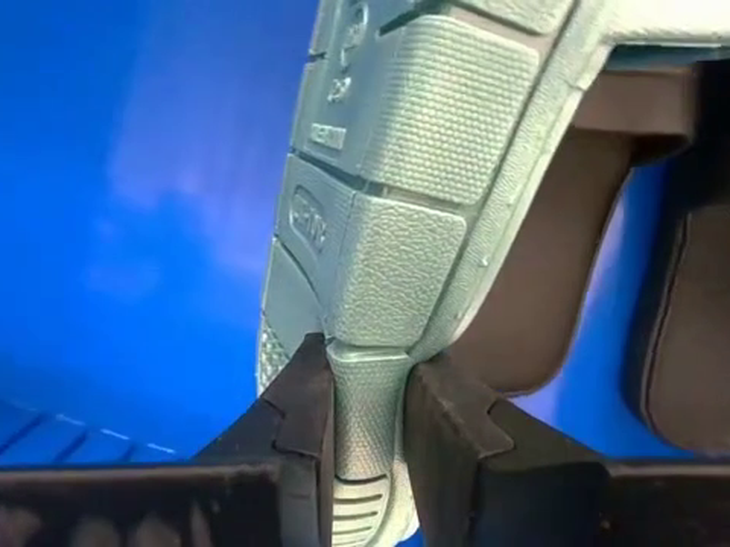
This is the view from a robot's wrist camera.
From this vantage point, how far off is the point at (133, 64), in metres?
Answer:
Measured from the camera, the point at (133, 64) is 0.266 metres away.
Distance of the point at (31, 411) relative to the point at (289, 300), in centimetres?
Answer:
A string stretched from the point at (289, 300) to the point at (31, 411) would measure 28.8 centimetres.
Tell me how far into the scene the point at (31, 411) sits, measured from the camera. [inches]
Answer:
The point at (31, 411) has a depth from the camera of 12.0 inches.
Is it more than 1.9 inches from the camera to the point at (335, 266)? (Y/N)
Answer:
Y
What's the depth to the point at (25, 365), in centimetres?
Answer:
The point at (25, 365) lies at roughly 30.0 centimetres from the camera.
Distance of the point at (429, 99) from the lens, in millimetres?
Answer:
The distance between the lens and the point at (429, 99) is 73 millimetres.
